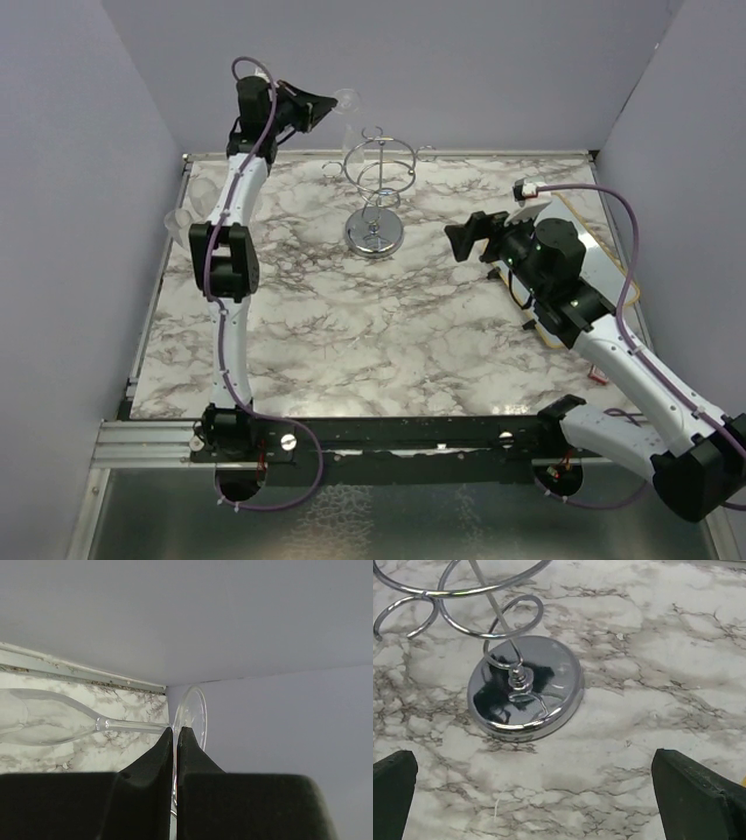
Relative to the jaws, the side-to-side position of the rack at (526, 701) is 0.020 m to the left.
The along-axis distance from the fingertips to the rack at (526, 701) works out to 0.227 m.
